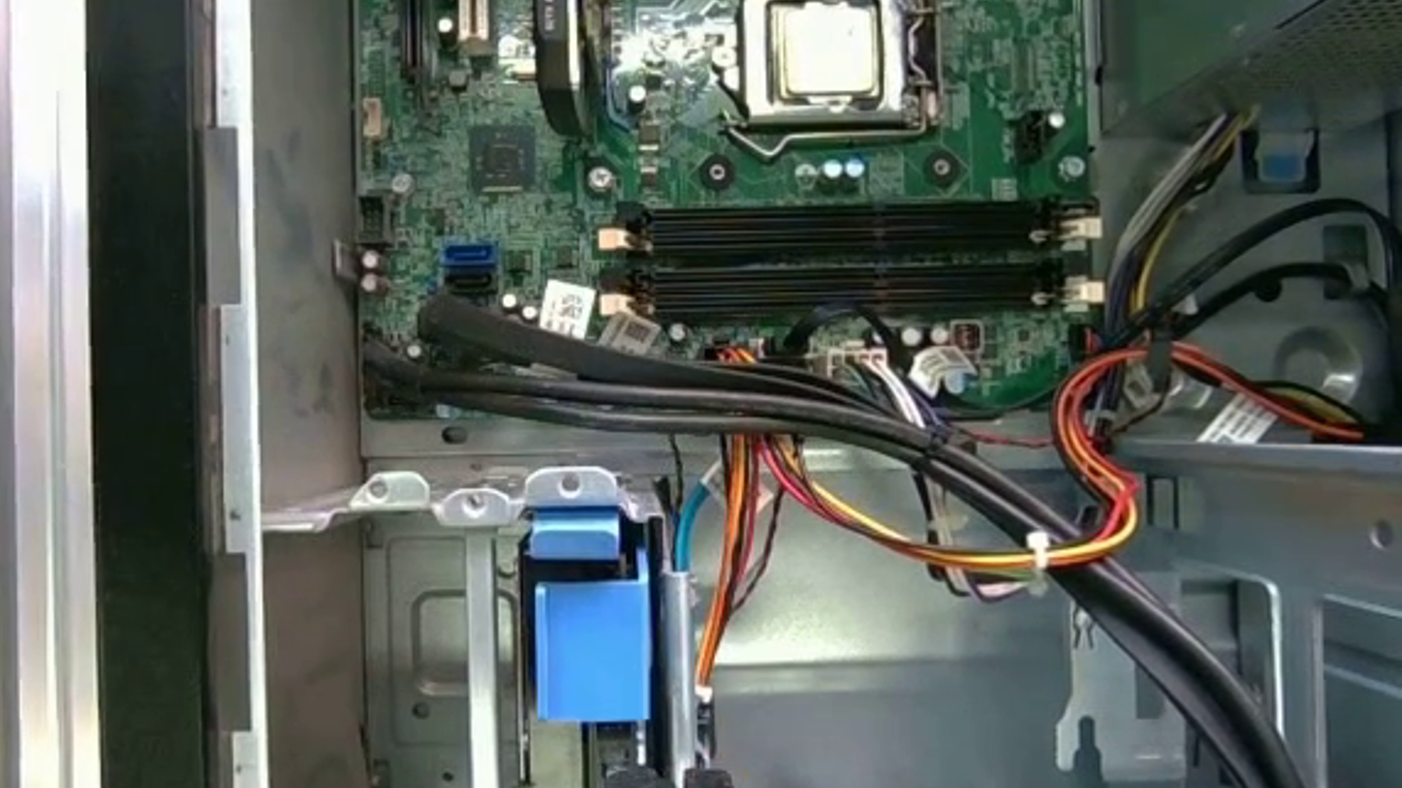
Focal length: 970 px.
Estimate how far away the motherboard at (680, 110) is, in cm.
32.6
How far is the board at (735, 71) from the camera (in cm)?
32.7
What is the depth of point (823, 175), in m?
0.321
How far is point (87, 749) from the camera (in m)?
0.340
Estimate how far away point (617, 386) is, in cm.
25.1
